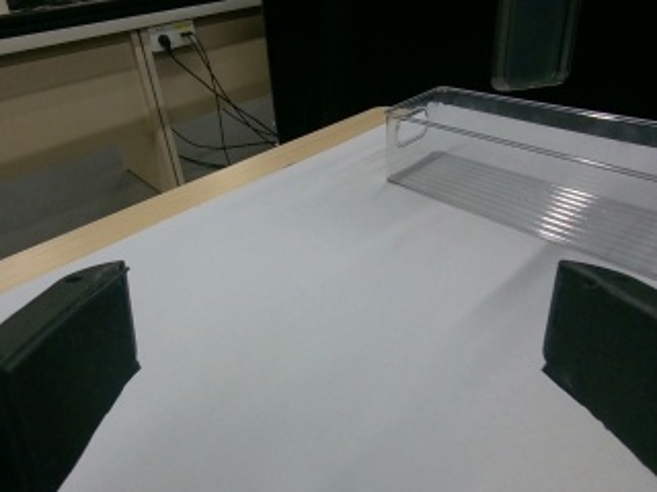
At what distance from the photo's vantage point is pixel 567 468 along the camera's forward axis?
22.0 cm

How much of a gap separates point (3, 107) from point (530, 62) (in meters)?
1.56

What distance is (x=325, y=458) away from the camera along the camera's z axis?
0.23 m

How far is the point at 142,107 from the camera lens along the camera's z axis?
158.2cm

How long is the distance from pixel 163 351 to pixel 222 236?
0.14 meters

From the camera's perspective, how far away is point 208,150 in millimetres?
1999

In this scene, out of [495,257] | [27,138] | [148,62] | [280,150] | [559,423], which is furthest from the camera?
[148,62]

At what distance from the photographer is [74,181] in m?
2.10

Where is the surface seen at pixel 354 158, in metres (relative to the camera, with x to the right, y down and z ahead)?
(0.029, -0.102, 0.527)

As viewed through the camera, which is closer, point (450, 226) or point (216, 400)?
point (216, 400)

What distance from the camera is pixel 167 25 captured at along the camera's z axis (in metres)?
1.50

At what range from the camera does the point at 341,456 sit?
22.7cm

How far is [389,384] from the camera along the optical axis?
0.26 m

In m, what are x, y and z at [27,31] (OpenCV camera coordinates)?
(-0.619, -0.442, 0.875)

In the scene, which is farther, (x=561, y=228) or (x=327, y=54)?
(x=327, y=54)

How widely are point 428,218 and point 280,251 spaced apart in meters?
0.14

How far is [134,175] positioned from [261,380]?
2096 millimetres
